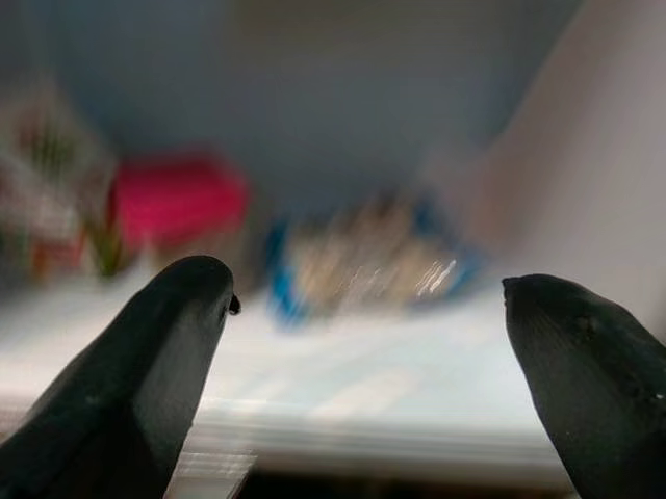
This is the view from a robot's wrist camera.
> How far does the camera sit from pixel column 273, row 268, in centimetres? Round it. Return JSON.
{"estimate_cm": 27}
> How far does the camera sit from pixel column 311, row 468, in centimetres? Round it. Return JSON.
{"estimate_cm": 21}
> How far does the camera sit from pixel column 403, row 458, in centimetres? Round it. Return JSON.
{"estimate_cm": 20}
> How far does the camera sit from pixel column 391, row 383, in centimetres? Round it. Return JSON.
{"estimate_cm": 21}
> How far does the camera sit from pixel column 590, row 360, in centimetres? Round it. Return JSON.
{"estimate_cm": 7}
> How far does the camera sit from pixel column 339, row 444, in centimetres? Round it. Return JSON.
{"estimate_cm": 20}
